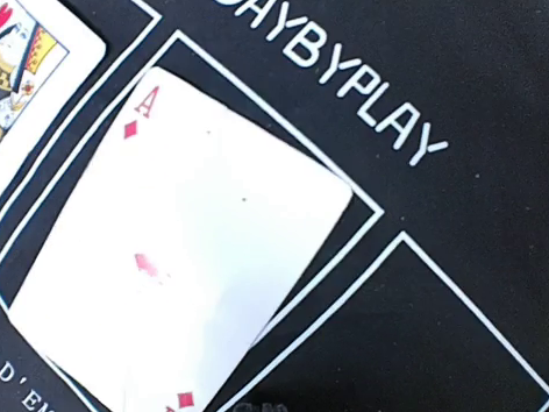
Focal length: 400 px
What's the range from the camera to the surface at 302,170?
Maybe 92 millimetres.
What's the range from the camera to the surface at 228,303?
Maybe 93 millimetres.
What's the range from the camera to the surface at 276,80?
Maybe 93 millimetres.
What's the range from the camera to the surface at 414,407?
Maybe 88 millimetres.
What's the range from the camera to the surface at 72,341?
Maybe 95 millimetres.
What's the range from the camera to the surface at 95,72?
Maybe 97 millimetres.
